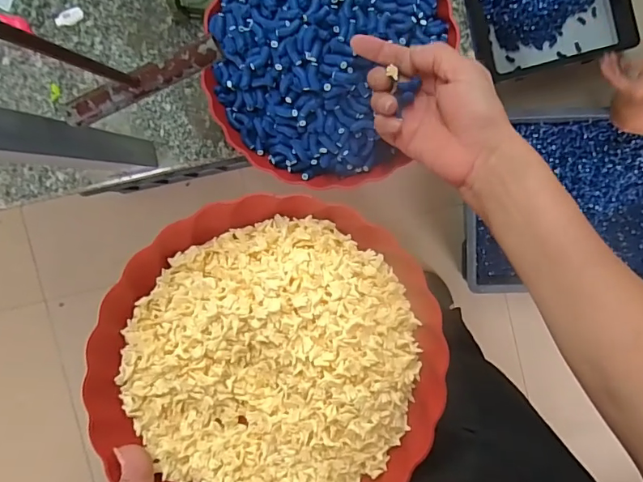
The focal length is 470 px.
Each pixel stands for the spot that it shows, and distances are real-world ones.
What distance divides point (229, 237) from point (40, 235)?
1.22 m

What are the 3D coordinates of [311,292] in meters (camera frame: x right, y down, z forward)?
(-0.006, 0.037, 0.341)

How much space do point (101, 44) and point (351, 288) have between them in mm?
404

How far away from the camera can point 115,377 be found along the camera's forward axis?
14.17 inches

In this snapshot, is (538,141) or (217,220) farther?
(538,141)

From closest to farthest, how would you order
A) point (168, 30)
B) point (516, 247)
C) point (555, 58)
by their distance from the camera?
point (516, 247)
point (168, 30)
point (555, 58)

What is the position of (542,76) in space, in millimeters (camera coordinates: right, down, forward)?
(492, -367, 1002)

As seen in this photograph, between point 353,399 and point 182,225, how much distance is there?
0.564 ft

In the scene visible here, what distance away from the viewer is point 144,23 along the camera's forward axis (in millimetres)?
519

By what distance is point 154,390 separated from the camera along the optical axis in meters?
0.36

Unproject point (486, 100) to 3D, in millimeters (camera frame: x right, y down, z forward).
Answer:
(117, -100, 321)

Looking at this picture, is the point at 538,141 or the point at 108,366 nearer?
the point at 108,366

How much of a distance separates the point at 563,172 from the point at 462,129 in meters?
0.91

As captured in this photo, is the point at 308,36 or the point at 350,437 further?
the point at 308,36

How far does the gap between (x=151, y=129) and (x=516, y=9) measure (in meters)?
0.85

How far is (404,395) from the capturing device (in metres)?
0.35

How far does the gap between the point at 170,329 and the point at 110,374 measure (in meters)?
0.05

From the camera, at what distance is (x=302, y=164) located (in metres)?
0.47

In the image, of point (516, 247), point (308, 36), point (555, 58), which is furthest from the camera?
point (555, 58)

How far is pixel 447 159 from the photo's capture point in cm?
34.7

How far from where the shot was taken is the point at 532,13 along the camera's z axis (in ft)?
3.21

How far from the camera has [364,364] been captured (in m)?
0.33

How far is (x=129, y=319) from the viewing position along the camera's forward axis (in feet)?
1.19
